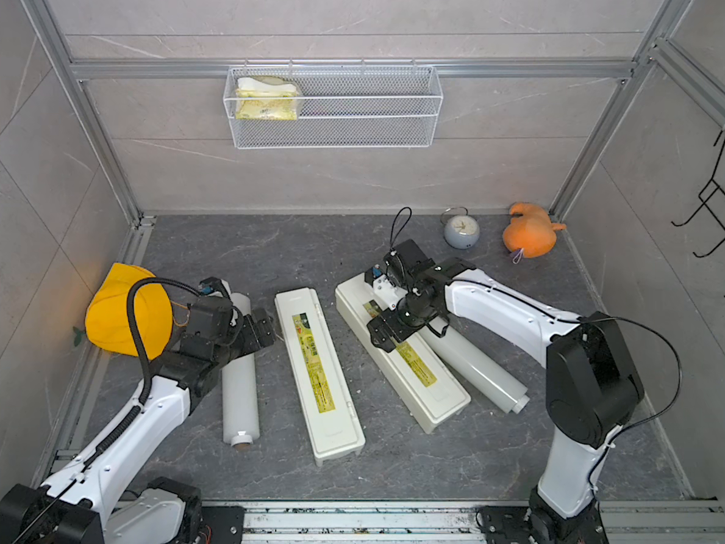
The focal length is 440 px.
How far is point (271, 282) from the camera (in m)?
1.091
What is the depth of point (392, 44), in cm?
91.1
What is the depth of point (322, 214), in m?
1.238
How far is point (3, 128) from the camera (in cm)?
77.4
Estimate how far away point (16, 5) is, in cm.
81.2
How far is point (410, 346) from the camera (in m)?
0.876
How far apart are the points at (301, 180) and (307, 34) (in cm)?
37.7
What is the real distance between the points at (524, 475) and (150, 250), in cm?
98.8
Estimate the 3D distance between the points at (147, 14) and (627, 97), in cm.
101.4
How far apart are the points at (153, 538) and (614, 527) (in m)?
0.750
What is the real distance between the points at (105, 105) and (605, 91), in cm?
112.5
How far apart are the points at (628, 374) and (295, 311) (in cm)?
59.0
